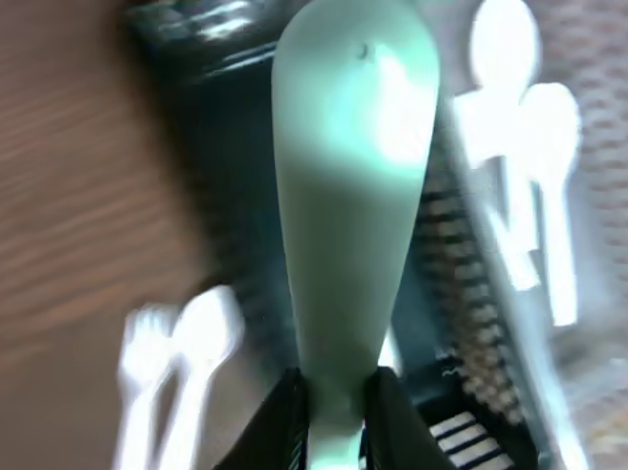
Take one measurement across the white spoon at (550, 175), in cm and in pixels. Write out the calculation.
Physical size ≈ 15.7 cm
Edges: (550, 83), (550, 305)
Apparent size = 305 - 83 = 222 px
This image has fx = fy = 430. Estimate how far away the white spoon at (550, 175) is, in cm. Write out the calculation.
Depth = focal length * physical size / apparent size = 430 * 15.7 / 222 = 30.4 cm
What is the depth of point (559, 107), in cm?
29.7
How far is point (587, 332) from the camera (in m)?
0.316
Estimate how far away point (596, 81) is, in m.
0.276
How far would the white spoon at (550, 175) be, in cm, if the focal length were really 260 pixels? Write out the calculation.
Depth = focal length * physical size / apparent size = 260 * 15.7 / 222 = 18.4 cm
